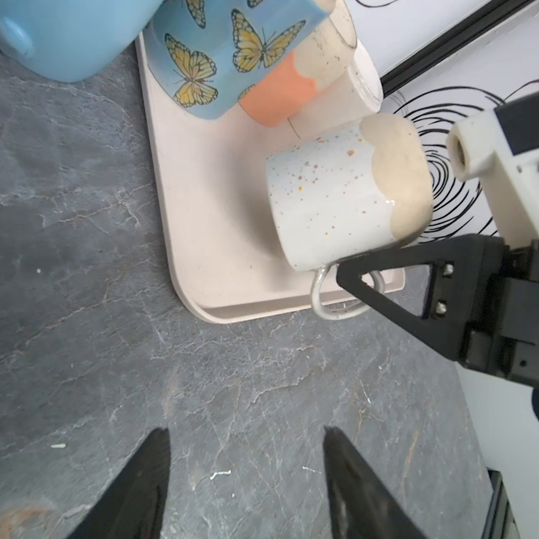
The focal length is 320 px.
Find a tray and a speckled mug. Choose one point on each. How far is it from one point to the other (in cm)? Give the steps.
Tray: at (189, 247), depth ≈ 20.7 cm
Speckled mug: at (337, 198), depth ≈ 18.9 cm
Gap in the image plane ≈ 9.5 cm
Depth gap = 20.7 - 18.9 = 1.8 cm
Total distance = √(gap in the image plane² + depth gap²) = √(9.5² + 1.8²) = 9.7 cm
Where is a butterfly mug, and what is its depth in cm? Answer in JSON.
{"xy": [228, 46], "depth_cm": 19.7}
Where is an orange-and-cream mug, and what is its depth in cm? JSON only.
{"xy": [280, 96], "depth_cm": 28.3}
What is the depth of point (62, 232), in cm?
15.8
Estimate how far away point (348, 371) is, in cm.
30.7
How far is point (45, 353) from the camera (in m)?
0.140
